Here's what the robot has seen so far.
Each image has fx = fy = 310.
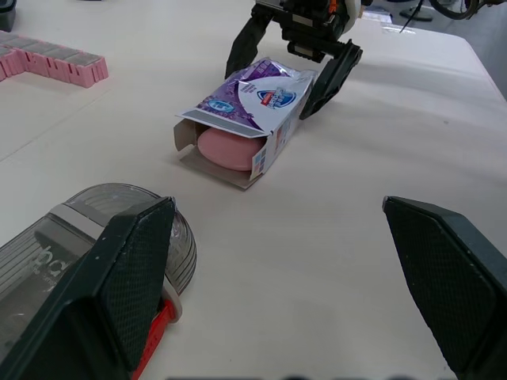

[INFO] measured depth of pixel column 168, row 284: 12 centimetres.
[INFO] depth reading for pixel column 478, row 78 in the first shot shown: 40 centimetres.
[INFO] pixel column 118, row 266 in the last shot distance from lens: 6 centimetres.
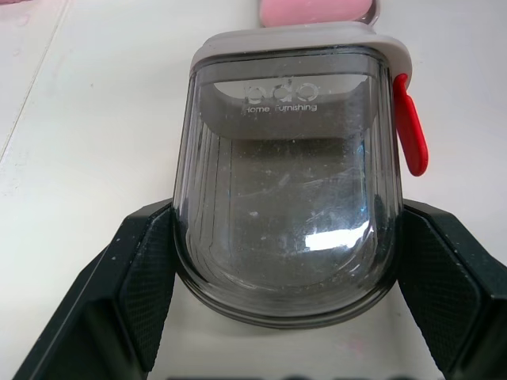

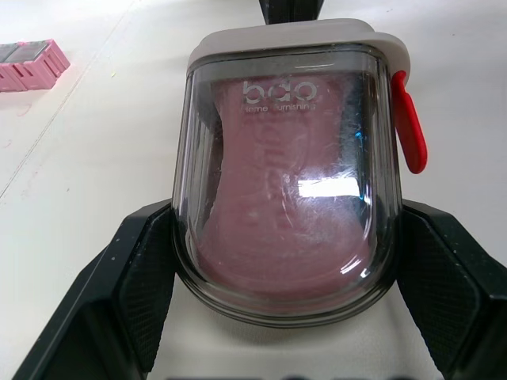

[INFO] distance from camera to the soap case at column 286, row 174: 8 centimetres.
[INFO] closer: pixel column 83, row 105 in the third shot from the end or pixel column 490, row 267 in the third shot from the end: Pixel column 490, row 267 in the third shot from the end.
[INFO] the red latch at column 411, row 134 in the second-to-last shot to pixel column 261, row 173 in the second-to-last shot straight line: 5 centimetres.
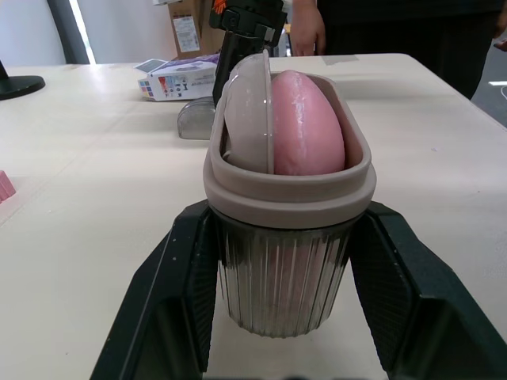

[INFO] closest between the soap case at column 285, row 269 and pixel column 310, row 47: The soap case at column 285, row 269.
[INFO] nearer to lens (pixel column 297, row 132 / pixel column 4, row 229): Pixel column 297, row 132.
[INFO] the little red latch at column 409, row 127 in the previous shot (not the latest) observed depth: 10 centimetres.
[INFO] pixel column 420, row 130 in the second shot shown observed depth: 9 centimetres.
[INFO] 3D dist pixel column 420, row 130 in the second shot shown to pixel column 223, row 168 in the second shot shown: 6 centimetres.
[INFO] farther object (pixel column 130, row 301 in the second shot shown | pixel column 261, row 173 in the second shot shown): Pixel column 261, row 173 in the second shot shown.
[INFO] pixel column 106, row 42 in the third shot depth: 25 centimetres.
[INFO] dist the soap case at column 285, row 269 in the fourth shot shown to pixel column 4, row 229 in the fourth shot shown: 21 centimetres.
